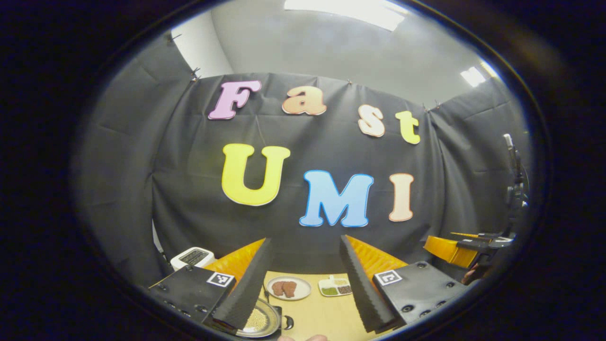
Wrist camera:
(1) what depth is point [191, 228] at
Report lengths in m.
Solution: 0.646 m
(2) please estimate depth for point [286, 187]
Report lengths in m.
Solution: 0.676 m
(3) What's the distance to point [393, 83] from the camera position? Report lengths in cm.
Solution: 152.2 cm
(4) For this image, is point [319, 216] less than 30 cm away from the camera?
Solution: no
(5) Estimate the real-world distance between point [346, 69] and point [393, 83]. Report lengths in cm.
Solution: 71.1 cm
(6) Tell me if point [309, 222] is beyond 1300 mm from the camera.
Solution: no
